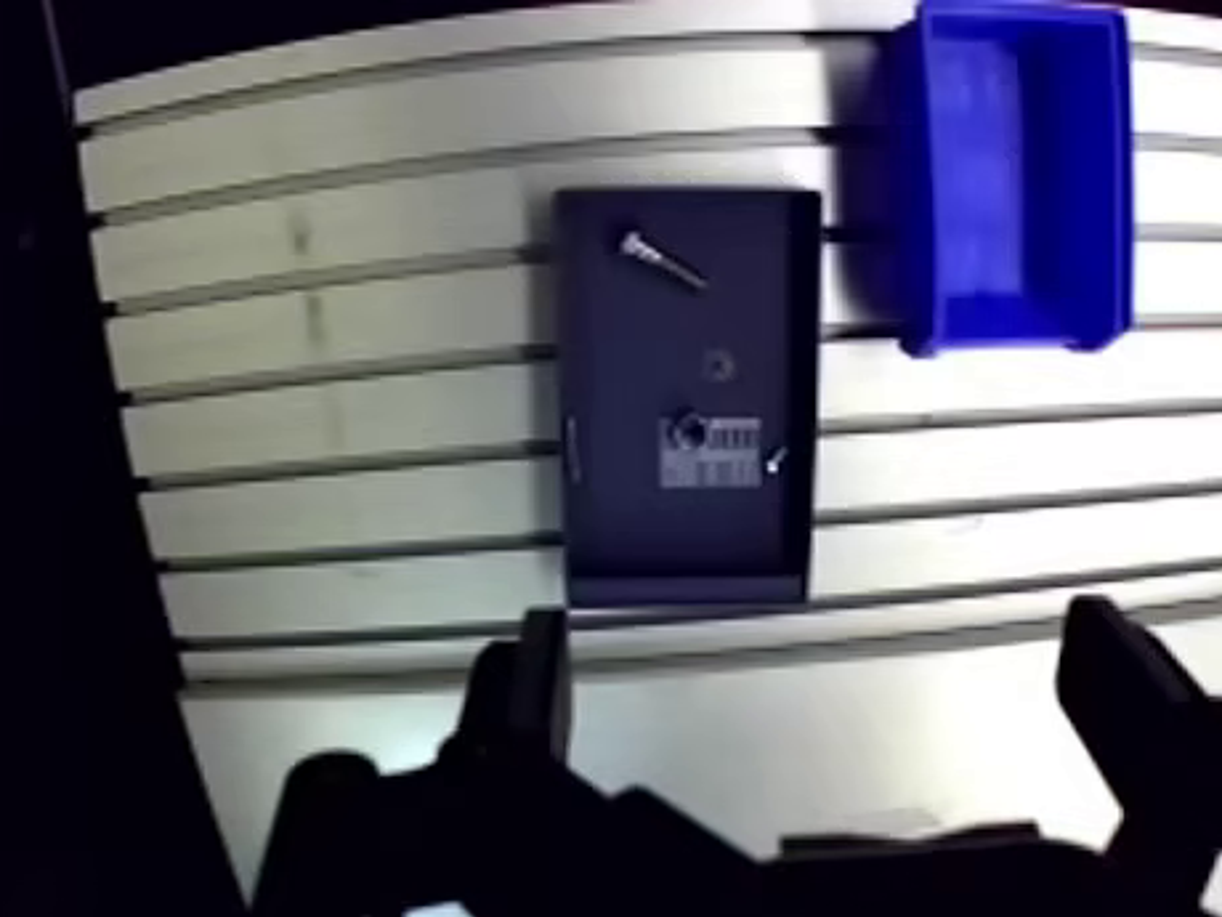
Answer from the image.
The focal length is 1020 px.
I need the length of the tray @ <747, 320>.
around 8.2 inches
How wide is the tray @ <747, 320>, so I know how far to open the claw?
around 5.0 inches
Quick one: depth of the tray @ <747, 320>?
around 19.7 inches
